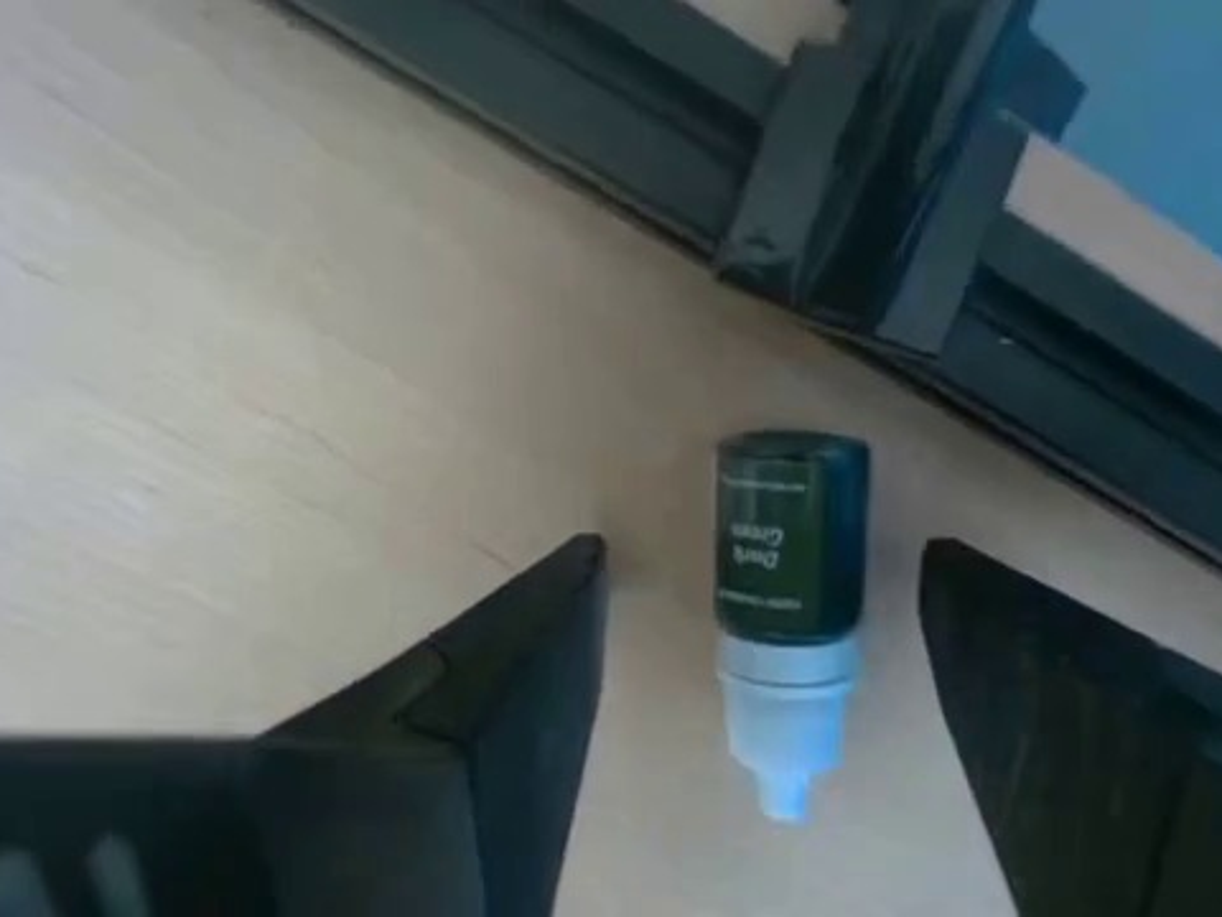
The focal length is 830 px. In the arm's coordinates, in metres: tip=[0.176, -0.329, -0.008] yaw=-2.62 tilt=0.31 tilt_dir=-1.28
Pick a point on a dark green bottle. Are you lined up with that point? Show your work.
Dark green bottle: pixel (793, 475)
Going straight down, the gripper lands at: (761, 599)
Gap right in the image ≈ 0.000 m
Gap up in the image ≈ 0.017 m
Image right, in the arm's axes = (cos(yaw), sin(yaw)) = (cos(-2.62), sin(-2.62)) = (-0.867, -0.498)
Image up, in the arm's axes = (-sin(yaw), cos(yaw)) = (0.498, -0.867)
Move = gap right · image right + gap up · image up = 0.000 · (-0.867, -0.498) + 0.017 · (0.498, -0.867) = (0.008, -0.015) m
New position = tip + move = (0.176, -0.329) + (0.008, -0.015) = (0.184, -0.344) m
Length of the move = √(0.008² + (-0.015)²) = 0.017 m
Lined up (within 0.02 m)? 0.017 < 0.02, so yes
